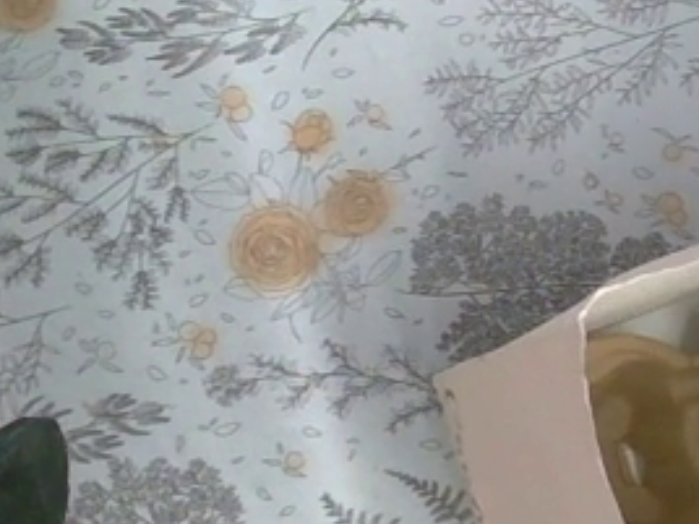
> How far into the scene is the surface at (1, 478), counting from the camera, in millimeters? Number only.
126
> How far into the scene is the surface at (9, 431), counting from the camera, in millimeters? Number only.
140
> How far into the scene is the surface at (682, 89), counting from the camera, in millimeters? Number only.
514
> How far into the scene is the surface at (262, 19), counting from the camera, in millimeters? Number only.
519
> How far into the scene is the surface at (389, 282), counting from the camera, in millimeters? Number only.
498
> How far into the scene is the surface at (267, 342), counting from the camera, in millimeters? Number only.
493
